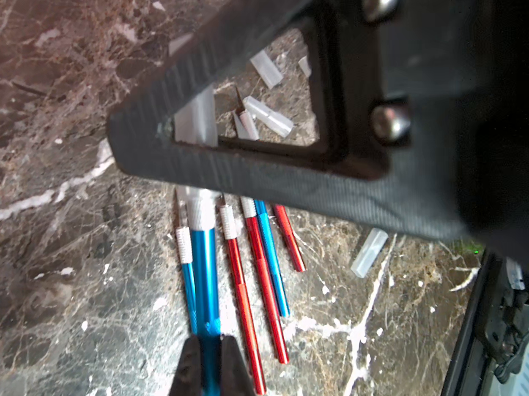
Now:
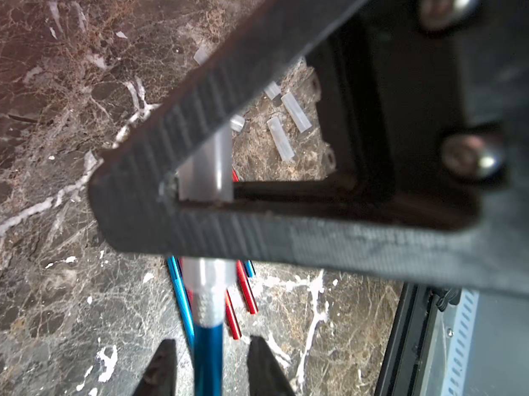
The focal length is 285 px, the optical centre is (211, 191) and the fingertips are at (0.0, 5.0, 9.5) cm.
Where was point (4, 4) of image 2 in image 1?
out of view
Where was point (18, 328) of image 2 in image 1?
out of view
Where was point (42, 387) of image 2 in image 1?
out of view
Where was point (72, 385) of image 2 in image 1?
out of view
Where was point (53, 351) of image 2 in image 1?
[31, 389]
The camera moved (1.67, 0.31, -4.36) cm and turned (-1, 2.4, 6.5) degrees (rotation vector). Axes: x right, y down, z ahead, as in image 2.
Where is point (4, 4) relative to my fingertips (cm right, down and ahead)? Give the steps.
Same point in image 1: out of view, so can't triangulate
Estimated depth ≈ 20.3 cm
Right of the camera ≈ -14.8 cm
Down from the camera ≈ -12.5 cm
From the fingertips = (right, down, depth) - fingertips = (-14.8, -12.5, 20.3) - (0.0, 5.0, 9.5) = (-14.8, -17.5, 10.8) cm
If I closed now, would that point be between the fingertips? no
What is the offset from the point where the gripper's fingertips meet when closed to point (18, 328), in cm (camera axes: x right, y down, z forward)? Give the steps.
Same point in image 1: out of view, so can't triangulate
Estimated depth ≈ 17.8 cm
Right of the camera ≈ -12.0 cm
Down from the camera ≈ 8.0 cm
From the fingertips = (right, down, depth) - fingertips = (-12.0, 8.0, 17.8) - (0.0, 5.0, 9.5) = (-12.0, 3.0, 8.3) cm
If I closed now, would that point be between the fingertips? no
